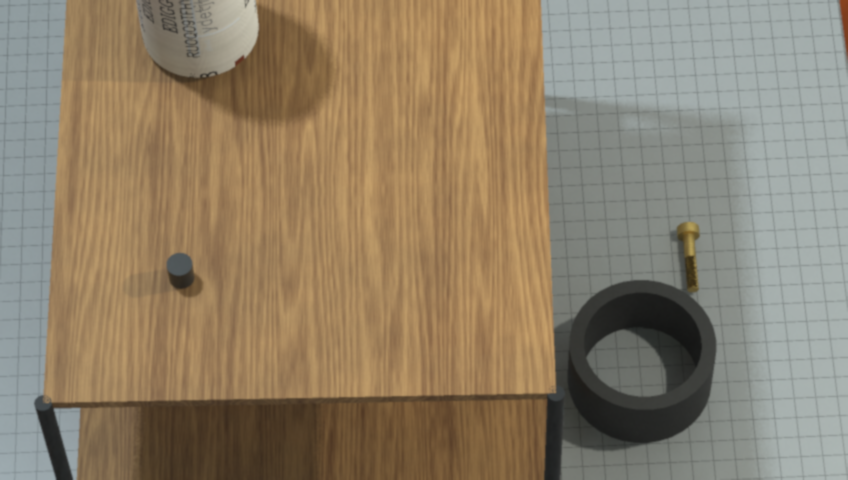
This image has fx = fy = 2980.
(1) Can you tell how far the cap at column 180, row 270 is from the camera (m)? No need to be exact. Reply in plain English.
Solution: The cap at column 180, row 270 lies at roughly 1.6 meters from the camera.
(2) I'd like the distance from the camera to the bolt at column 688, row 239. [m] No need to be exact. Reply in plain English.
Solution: The depth of the bolt at column 688, row 239 is 2.0 meters.
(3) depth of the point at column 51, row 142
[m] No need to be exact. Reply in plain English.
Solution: The point at column 51, row 142 has a depth from the camera of 2.1 meters.
